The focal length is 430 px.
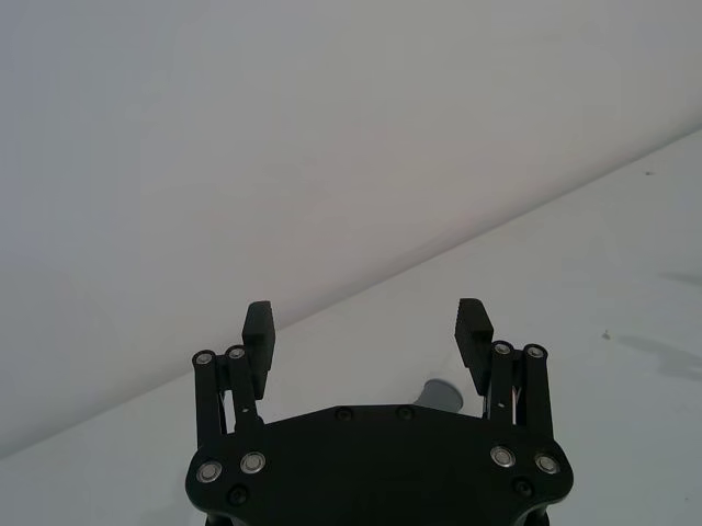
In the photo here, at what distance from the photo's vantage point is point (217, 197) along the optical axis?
0.309 m

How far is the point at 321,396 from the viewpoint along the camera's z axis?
0.938 ft

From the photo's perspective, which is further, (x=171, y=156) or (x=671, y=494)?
(x=171, y=156)

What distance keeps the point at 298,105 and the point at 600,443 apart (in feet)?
0.942

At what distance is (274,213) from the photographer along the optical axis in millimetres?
340

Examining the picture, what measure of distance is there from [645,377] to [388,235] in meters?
0.232

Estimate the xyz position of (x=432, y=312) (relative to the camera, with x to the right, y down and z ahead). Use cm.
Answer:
(6.6, 3.9, 34.8)

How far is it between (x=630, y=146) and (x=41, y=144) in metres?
0.625

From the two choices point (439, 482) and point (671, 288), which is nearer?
point (439, 482)

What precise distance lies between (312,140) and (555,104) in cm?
28.9

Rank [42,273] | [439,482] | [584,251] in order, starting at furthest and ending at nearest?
[584,251] > [42,273] > [439,482]

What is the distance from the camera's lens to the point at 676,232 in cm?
40.0

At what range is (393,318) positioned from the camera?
34.8cm

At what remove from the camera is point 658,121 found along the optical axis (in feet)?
1.792

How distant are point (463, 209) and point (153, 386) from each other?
13.31 inches

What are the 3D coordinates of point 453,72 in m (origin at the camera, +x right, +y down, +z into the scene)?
(0.092, -0.170, 0.381)

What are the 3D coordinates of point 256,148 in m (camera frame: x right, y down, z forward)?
(-0.068, -0.084, 0.310)

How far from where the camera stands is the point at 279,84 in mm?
301

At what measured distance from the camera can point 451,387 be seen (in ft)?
0.891

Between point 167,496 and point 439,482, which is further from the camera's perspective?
point 167,496

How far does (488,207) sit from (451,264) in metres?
0.113

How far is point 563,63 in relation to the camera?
0.436 m

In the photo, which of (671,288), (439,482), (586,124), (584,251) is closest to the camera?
(439,482)
